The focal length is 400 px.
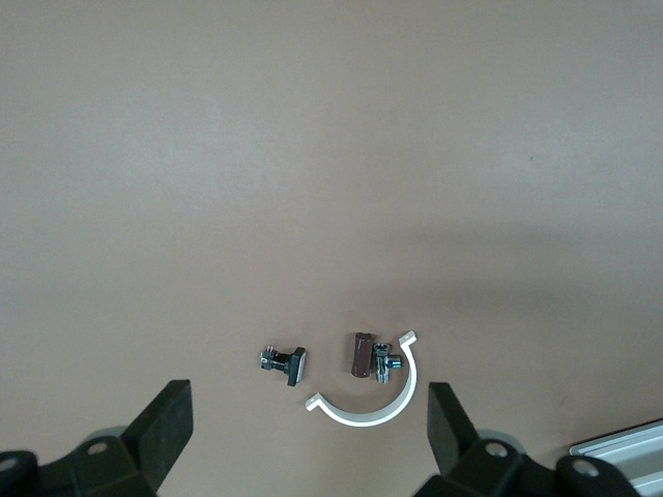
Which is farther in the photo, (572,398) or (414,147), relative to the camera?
(572,398)

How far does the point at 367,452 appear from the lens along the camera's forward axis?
64.1 cm

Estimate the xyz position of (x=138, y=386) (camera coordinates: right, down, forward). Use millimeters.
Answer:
(-306, 208, 621)

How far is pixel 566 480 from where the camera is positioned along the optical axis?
0.09 meters

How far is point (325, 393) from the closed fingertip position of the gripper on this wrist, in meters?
0.49

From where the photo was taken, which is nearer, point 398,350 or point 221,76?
point 221,76

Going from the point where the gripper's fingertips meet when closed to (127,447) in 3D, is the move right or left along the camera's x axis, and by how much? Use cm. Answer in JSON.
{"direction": "left", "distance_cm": 4.7}

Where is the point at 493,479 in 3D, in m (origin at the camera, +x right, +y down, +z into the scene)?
(0.037, 0.053, 0.093)

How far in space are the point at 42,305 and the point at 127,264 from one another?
148 millimetres

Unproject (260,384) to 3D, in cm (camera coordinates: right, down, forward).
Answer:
(-11.5, 20.4, 62.2)

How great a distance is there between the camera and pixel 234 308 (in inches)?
23.71

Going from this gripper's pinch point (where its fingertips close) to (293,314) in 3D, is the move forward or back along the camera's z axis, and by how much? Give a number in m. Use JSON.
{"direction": "forward", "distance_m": 0.440}

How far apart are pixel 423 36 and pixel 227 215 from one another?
36.8 centimetres

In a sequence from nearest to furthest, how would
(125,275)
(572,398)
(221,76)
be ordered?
(221,76) < (125,275) < (572,398)

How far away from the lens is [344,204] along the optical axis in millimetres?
579

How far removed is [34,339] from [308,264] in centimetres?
43.4

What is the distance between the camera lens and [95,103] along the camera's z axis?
0.55m

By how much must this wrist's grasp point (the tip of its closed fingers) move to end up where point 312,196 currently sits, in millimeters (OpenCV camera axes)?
(-22, -144, 412)

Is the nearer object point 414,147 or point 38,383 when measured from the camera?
point 414,147

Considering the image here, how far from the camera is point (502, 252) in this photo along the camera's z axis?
23.31 inches

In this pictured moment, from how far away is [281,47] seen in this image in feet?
1.78

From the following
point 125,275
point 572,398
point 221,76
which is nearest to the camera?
point 221,76

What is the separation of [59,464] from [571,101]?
66.3 cm

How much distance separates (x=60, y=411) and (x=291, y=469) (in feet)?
1.23

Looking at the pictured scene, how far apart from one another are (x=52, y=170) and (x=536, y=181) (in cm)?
69.3

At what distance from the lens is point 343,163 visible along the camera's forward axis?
0.57m

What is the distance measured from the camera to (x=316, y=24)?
1.768 feet
